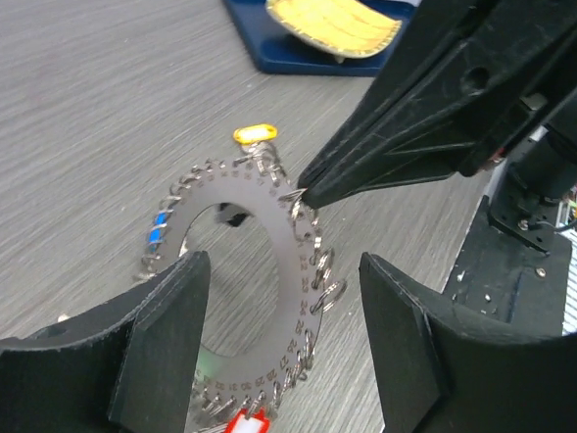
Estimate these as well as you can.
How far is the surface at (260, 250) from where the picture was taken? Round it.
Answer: 12 inches
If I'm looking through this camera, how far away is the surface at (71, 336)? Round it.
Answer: 3 inches
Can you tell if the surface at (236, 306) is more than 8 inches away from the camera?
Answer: yes
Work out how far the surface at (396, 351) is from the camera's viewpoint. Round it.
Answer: 4 inches
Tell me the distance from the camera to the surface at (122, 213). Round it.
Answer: 12 inches
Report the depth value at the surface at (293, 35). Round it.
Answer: 21 inches
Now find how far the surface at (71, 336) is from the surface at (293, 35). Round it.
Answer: 21 inches
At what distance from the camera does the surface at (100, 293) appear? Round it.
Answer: 10 inches
